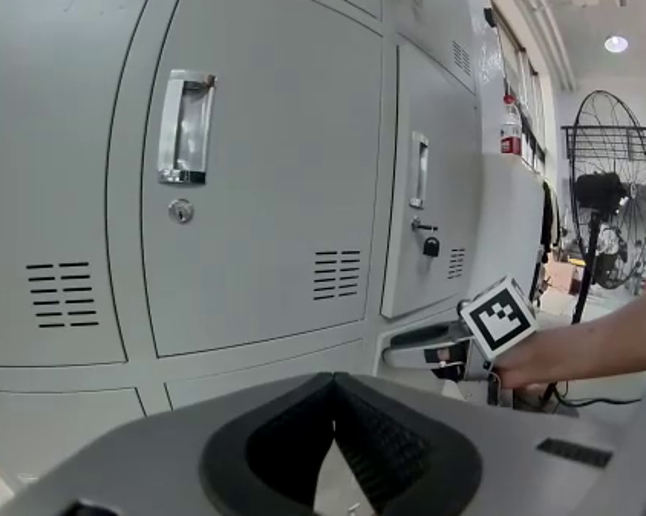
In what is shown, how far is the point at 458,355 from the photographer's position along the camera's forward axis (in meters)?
0.244

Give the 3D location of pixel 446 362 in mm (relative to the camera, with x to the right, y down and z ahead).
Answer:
(153, 129, 252)

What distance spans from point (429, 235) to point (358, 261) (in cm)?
14.0

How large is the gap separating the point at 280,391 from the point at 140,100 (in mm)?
247

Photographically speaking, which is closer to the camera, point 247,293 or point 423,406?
point 423,406

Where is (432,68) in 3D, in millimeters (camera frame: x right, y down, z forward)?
(189, -334, 317)

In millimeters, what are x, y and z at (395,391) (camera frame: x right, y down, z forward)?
(30, 56, 86)

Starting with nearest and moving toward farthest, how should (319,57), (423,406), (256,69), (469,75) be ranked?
(423,406) < (256,69) < (319,57) < (469,75)

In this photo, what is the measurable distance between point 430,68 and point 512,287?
1.237 ft

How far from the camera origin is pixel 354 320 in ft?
1.043

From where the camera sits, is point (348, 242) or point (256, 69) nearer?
point (256, 69)

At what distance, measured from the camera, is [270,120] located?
21.2 centimetres

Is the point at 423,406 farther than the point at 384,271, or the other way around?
the point at 384,271

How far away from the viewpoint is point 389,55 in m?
0.270

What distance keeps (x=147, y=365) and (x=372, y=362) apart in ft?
1.033

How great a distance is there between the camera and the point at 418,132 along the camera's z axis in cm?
30.6

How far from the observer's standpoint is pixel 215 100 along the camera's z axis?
18.2 cm

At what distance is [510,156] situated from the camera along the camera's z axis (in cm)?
42.1

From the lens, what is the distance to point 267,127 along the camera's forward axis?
0.697 feet

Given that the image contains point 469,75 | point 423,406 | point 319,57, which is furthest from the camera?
point 469,75

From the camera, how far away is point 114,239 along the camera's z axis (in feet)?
0.527

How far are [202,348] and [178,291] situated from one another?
0.066m
